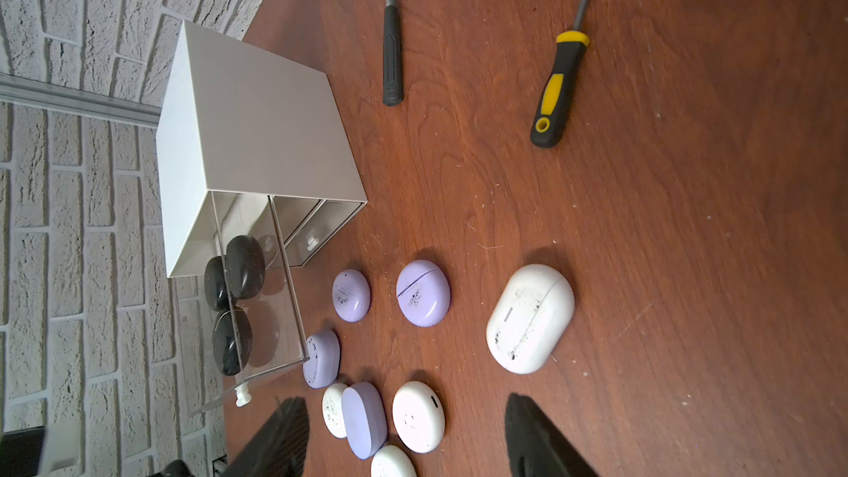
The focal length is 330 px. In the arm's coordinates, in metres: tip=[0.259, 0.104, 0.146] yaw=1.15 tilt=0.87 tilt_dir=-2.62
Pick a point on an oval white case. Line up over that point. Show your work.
Oval white case: pixel (393, 470)
Spot straight below the gripper: (564, 328)
Error right in the picture ≈ -0.136 m
Error up in the picture ≈ -0.137 m
Picture right, in the arm's axes = (cos(yaw), sin(yaw)) = (cos(1.15), sin(1.15)) = (0.408, 0.913)
Picture up, in the arm's axes = (-sin(yaw), cos(yaw)) = (-0.913, 0.408)
Move = error right × picture right + error up × picture up = -0.136 × (0.408, 0.913) + (-0.137) × (-0.913, 0.408) = (0.070, -0.180) m
New position = tip + move = (0.259, 0.104) + (0.070, -0.180) = (0.329, -0.076) m
Length of the move = √(0.070² + (-0.180)²) = 0.193 m
Already lined up (within 0.02 m)? 0.193 ≥ 0.02, so no
